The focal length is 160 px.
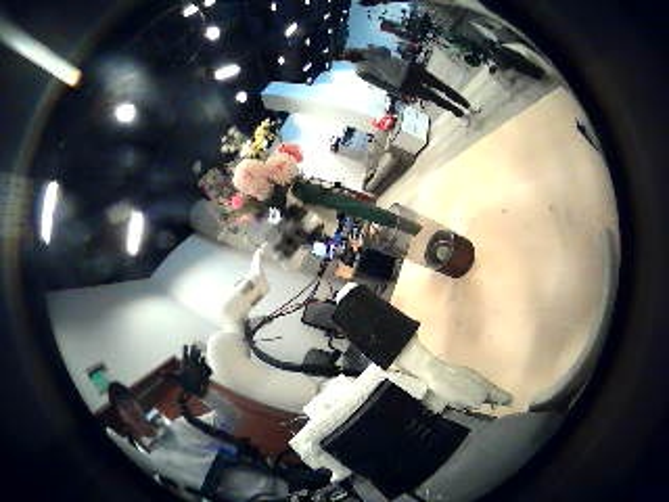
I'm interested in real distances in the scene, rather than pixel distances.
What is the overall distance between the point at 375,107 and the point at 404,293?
12.111 ft

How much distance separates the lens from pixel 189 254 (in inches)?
85.20

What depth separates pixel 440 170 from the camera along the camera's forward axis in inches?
22.38

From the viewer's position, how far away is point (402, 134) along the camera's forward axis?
6.710ft

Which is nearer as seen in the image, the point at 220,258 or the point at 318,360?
the point at 318,360

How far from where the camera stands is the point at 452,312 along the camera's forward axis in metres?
0.34

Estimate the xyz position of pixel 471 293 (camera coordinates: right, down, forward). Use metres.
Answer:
(0.353, 0.117, 0.299)

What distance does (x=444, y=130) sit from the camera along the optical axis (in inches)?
62.09

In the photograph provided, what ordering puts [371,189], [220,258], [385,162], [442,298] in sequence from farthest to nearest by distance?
[371,189], [385,162], [220,258], [442,298]

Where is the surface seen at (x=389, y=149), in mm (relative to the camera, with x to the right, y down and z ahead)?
(1074, -1758, 2447)

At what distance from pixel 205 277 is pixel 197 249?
0.73 m

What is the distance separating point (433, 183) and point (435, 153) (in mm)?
1877

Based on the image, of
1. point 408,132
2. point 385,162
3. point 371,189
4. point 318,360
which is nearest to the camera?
point 318,360

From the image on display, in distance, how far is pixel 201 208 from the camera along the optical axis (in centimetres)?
235.4

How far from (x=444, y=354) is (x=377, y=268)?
2072mm

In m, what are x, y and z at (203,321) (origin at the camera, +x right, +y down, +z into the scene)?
(-1.538, 0.899, 1.472)

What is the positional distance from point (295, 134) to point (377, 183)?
293.6 centimetres

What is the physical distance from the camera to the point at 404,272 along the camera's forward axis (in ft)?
2.15

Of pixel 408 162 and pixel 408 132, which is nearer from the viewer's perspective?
pixel 408 132

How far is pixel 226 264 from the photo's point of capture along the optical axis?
2.30 m

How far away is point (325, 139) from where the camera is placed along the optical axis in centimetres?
413.0

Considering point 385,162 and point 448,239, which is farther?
point 385,162

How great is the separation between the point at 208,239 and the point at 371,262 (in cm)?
302.4
